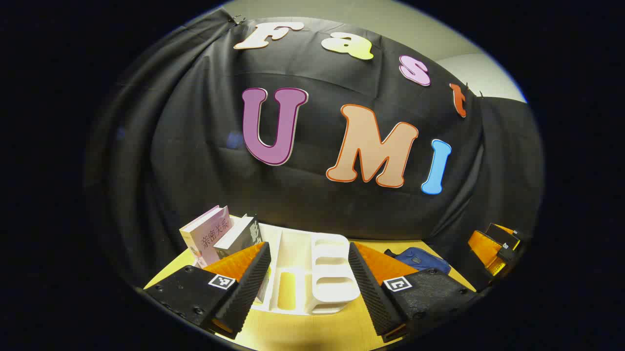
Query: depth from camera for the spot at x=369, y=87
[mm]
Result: 459 mm
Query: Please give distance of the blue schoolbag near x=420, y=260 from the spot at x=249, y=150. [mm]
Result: 804 mm
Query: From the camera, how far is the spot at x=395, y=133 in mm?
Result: 497 mm
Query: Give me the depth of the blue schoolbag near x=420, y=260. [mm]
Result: 409 mm
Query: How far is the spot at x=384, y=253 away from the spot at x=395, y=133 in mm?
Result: 588 mm
